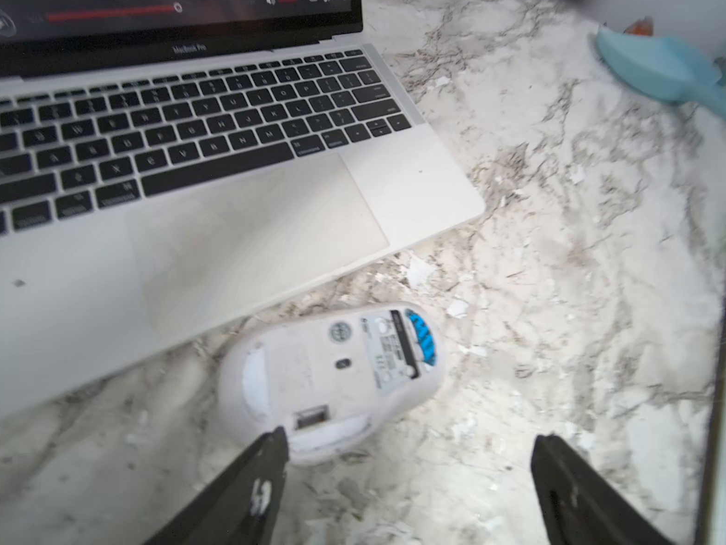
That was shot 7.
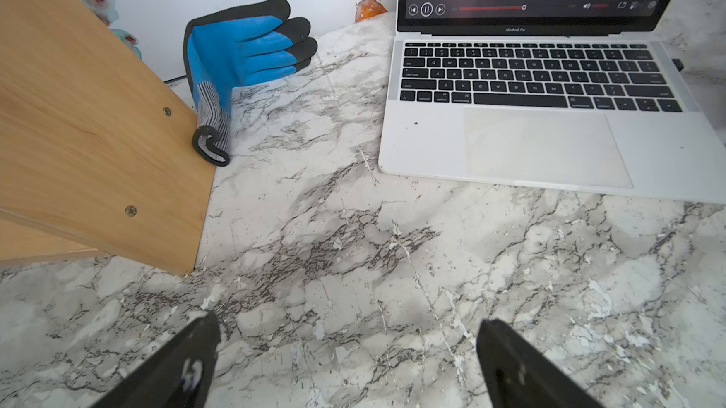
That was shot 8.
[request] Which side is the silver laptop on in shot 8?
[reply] Right
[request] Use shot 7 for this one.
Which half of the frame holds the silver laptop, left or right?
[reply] Left
